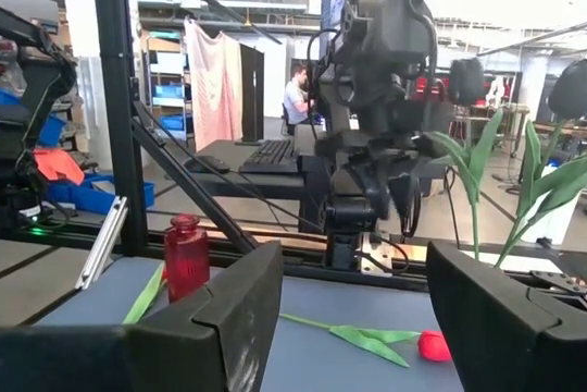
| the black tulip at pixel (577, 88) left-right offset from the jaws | right by 7.3 inches |
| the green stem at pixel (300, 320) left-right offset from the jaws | left by 1.7 inches |
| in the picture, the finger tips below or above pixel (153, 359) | above |
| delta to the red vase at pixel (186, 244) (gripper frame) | left by 7.0 inches, then down by 5.8 inches, then forward by 11.1 inches |
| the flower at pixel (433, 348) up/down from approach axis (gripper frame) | down by 10.1 inches |
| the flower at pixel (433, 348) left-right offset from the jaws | right by 4.6 inches |
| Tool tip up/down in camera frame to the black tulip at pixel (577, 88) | up |
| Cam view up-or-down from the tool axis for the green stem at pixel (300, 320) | down |
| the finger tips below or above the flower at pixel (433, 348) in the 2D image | above |
